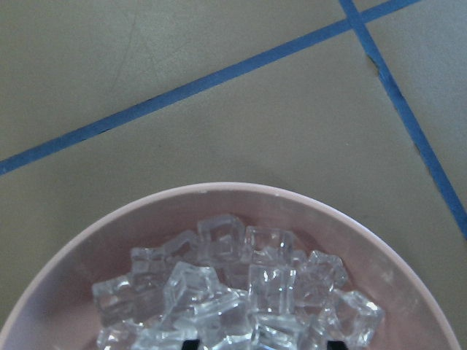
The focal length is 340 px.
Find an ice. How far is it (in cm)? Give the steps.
Location: (271, 284)
Edges: (270, 312), (272, 267)
Span in pixels = √((272 - 270)² + (312 - 267)²) = 45 px
Real span ≈ 2.3 cm
Depth = focal length × real span / span in pixels = 340 × 2.3 / 45 = 17.4 cm
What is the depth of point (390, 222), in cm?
24.2
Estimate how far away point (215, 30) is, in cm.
26.5
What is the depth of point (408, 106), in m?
0.26
